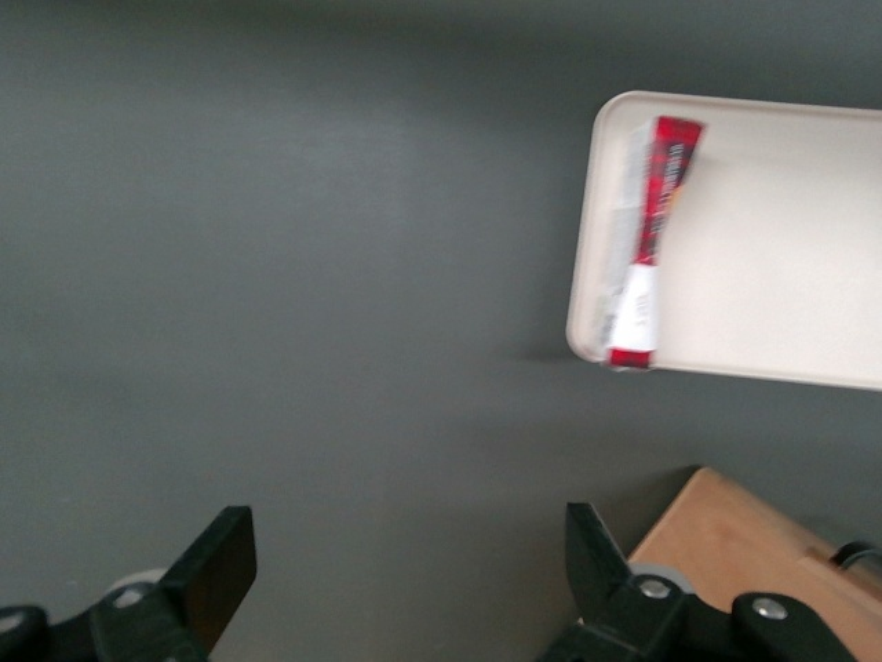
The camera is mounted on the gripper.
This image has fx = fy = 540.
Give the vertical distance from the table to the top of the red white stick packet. Its top is 10.7 centimeters up.
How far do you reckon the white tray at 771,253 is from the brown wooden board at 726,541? It comes to 28.4 centimeters.
